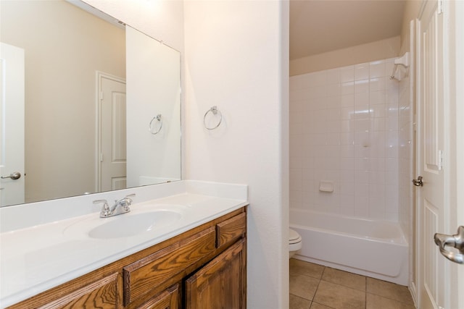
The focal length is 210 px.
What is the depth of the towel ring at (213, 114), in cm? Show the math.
Edges: (212, 106), (212, 130)
Physical span: about 16.4 cm
Apparent span = 130 - 106 = 24 px
Distance from the camera = focal length * physical span / apparent span = 210 * 16.4 / 24 = 143.5 cm
